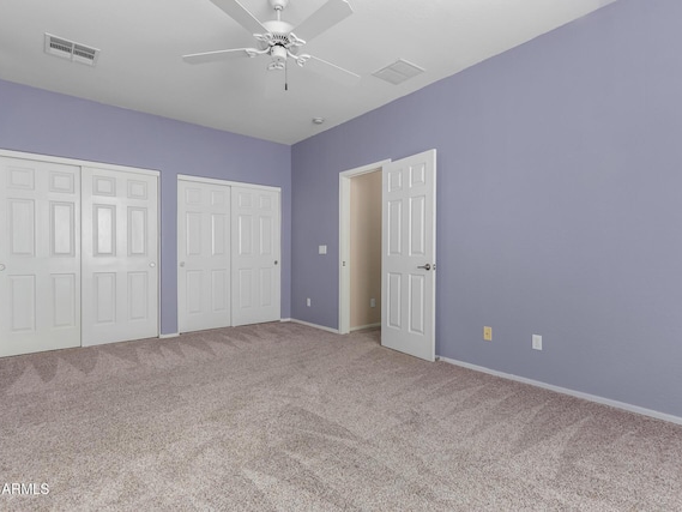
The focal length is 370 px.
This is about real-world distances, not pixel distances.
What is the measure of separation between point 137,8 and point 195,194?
2542mm

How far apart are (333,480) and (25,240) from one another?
3975 millimetres

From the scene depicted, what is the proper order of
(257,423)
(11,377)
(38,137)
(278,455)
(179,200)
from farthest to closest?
(179,200) → (38,137) → (11,377) → (257,423) → (278,455)

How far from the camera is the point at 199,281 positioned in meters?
4.88

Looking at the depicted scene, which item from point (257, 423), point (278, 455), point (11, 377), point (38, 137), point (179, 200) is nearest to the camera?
point (278, 455)

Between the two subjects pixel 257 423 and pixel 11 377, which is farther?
pixel 11 377

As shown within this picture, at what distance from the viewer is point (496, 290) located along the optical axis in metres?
3.12

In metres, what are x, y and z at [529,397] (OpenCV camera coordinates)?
(1.36, 1.02, 2.62)

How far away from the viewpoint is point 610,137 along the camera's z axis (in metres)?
2.47

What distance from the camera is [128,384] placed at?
9.72 feet

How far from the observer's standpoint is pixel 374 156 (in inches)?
169

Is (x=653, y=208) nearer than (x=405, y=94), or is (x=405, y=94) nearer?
(x=653, y=208)

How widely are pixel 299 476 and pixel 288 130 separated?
14.1 ft

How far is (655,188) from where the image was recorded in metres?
2.28

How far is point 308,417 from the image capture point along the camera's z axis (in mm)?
2323

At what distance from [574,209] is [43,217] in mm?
4965

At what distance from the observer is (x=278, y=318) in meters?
5.57

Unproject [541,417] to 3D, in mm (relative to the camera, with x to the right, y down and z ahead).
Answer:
(1271, 1027, 2301)

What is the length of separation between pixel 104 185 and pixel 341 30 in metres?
3.19

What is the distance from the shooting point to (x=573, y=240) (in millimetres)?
2649

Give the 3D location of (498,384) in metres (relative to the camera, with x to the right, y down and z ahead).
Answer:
(1.25, 1.02, 2.89)

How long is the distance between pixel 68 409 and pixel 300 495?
1.88 meters

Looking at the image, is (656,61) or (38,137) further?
(38,137)
